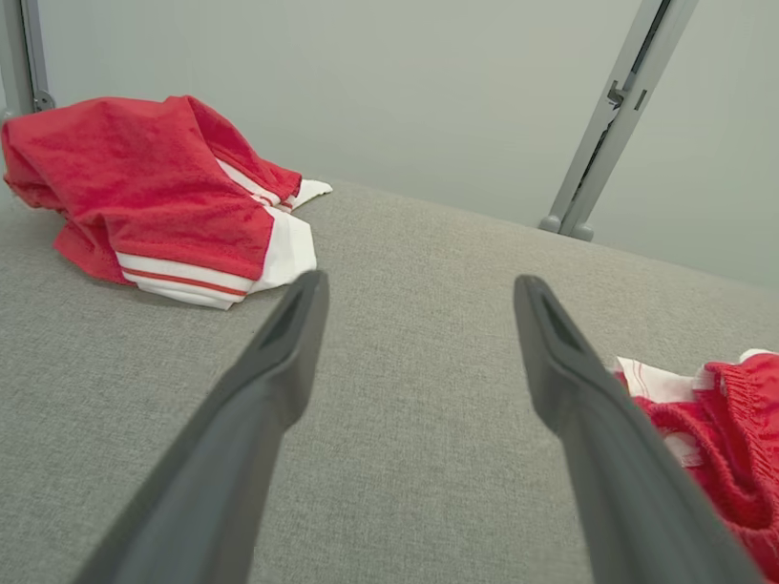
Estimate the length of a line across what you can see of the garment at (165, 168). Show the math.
True size ≈ 12.1 cm
Edge pixels: (135, 283), (185, 96)
Apparent size = sqrt((185 - 135)^2 + (283 - 96)^2) = 194 px
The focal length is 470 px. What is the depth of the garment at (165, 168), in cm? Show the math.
Depth = focal length * true size / apparent size = 470 * 12.1 / 194 = 29.3 cm
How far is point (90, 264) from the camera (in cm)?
29.1
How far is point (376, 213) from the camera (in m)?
0.460
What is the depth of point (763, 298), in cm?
51.9
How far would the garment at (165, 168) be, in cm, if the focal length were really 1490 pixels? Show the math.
Depth = focal length * true size / apparent size = 1490 * 12.1 / 194 = 92.9 cm
